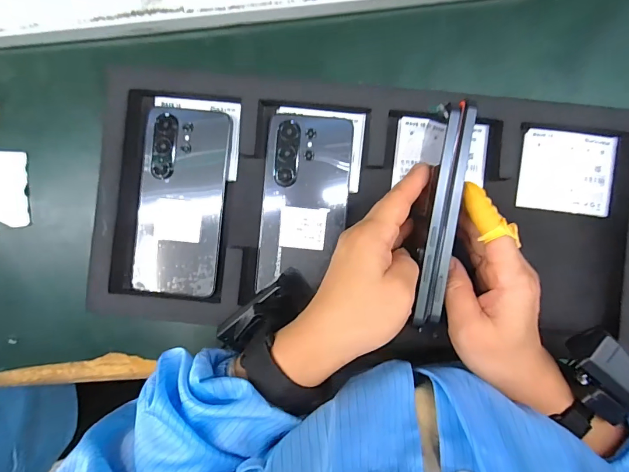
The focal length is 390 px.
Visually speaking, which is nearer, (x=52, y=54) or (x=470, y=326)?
(x=470, y=326)

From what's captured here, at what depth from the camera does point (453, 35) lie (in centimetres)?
34.9

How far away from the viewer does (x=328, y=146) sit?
0.347 metres

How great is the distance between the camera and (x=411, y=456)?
0.731 feet

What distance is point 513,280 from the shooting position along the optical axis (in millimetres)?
253

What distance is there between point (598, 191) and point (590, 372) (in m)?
0.169

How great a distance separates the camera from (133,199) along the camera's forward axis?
1.195ft

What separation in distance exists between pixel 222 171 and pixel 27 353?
0.263m

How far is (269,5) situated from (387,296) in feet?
0.927

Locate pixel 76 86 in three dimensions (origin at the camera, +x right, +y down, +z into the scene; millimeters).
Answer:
(-225, -144, 378)

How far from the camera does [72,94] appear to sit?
1.246 feet

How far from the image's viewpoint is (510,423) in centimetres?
24.3

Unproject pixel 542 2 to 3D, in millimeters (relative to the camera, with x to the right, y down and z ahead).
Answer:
(216, -221, 337)

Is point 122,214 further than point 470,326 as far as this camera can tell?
Yes

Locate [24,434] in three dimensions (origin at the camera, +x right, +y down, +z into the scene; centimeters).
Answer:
(-41.2, 28.2, 60.2)

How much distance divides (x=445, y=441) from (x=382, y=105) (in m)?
0.257

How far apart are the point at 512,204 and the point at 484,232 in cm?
10.2

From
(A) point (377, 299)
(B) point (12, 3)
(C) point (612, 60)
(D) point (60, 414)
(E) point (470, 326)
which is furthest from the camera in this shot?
(D) point (60, 414)

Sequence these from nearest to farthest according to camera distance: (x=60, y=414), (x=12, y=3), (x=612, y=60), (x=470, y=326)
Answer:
(x=470, y=326) < (x=612, y=60) < (x=12, y=3) < (x=60, y=414)

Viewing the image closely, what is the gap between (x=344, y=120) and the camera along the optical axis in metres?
0.345

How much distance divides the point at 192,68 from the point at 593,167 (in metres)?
0.384

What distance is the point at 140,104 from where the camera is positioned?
1.187ft

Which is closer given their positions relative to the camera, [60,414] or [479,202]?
[479,202]
